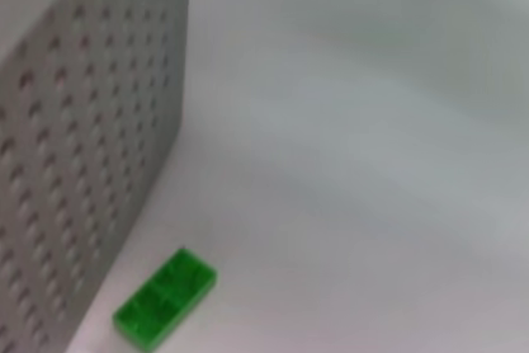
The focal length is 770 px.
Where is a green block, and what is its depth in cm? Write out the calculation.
Pixel: (166, 301)
Endpoints: (145, 280), (183, 318)
Span in the image = sqrt((183 - 145)**2 + (318 - 280)**2) = 54 px
True span ~ 1.8 cm
Distance from the camera = focal length * true span / span in the image = 770 * 1.8 / 54 = 25.7 cm
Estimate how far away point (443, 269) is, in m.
0.286
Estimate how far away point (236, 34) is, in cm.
33.9
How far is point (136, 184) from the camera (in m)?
0.249
